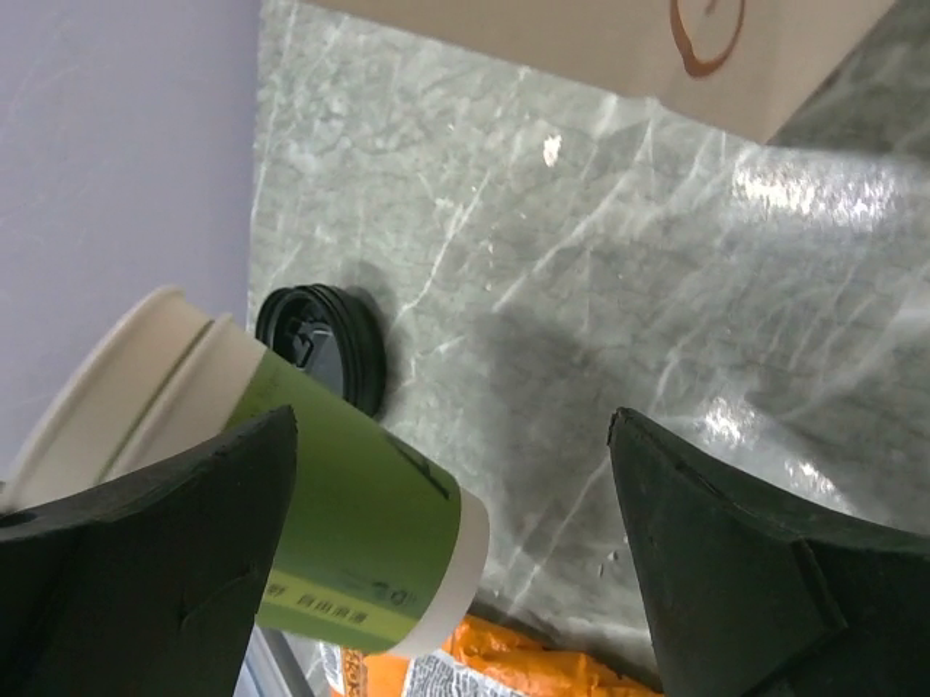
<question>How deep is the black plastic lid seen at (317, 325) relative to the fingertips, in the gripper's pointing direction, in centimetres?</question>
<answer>Approx. 13.3cm.</answer>
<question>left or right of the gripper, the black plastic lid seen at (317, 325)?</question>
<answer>Left, as far as I can tell.</answer>
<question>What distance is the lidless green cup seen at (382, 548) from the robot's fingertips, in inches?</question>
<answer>Around 1.9in, I'd say.</answer>
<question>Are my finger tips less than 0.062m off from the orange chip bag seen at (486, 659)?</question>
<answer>No</answer>
